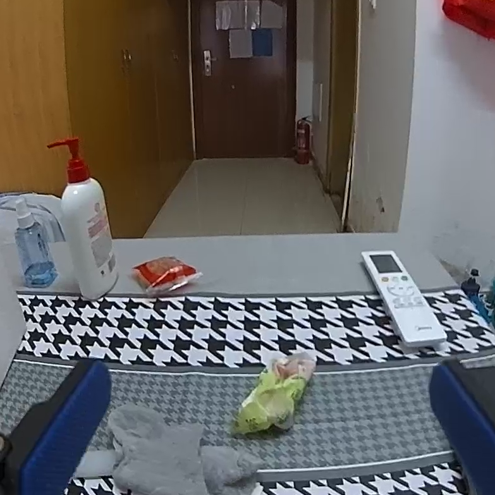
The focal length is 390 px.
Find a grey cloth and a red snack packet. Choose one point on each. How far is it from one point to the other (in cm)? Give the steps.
Grey cloth: pixel (161, 460), depth ≈ 23.4 cm
Red snack packet: pixel (161, 274), depth ≈ 46.5 cm
Offset in the image plane ≈ 13.0 cm
Depth offset = 46.5 - 23.4 = 23.1 cm
Total distance = √(offset in the image plane² + depth offset²) = √(13.0² + 23.1²) = 26.5 cm
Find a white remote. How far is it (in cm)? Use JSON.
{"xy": [418, 326], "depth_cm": 37.9}
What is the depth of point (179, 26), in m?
2.94
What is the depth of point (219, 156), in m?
3.92
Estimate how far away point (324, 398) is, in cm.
32.3
